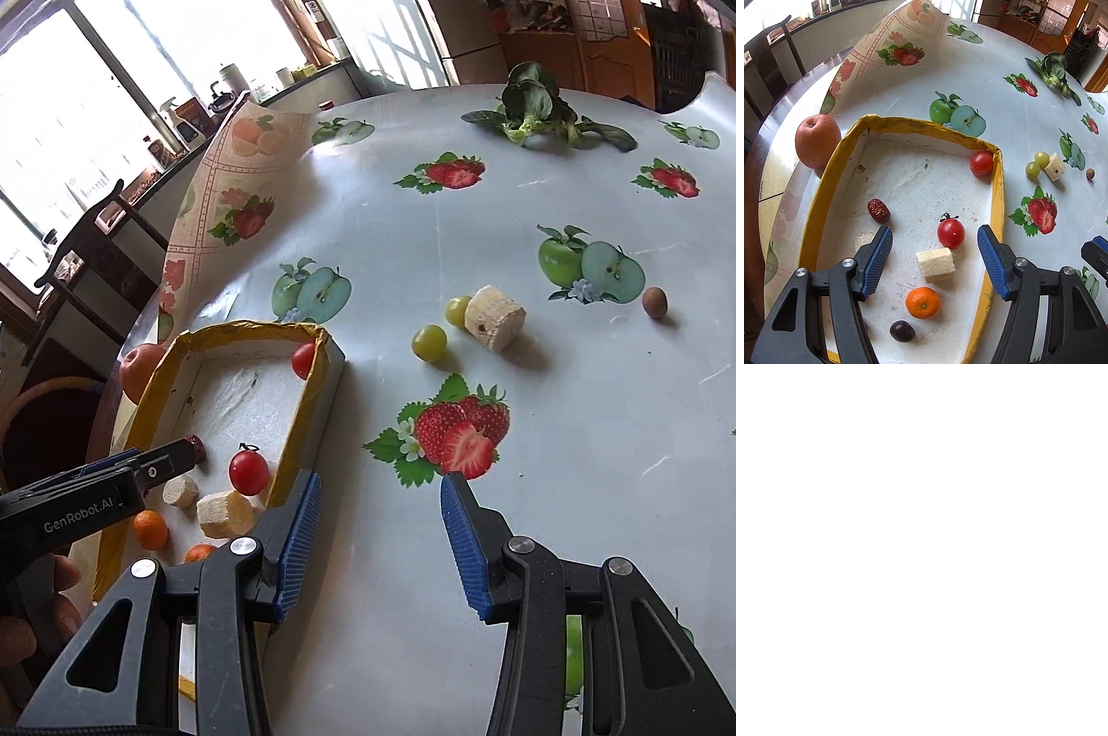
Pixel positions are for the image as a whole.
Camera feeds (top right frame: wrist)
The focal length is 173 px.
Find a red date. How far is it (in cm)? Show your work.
Position in the image: (878, 210)
Edge pixels: (871, 199), (886, 222)
Size in pixels = sqrt((886 - 871)**2 + (222 - 199)**2) = 27 px
Physical size ~ 3.0 cm
Depth = focal length * physical size / size in pixels = 173 * 3.0 / 27 = 19.2 cm
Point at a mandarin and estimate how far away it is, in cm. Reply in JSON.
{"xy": [923, 302], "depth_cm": 13.5}
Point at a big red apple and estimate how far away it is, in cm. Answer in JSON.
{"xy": [817, 139], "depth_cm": 16.6}
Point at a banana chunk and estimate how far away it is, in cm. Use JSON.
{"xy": [935, 264], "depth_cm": 15.0}
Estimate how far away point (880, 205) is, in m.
0.182
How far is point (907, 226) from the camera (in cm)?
19.3
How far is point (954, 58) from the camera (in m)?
0.278
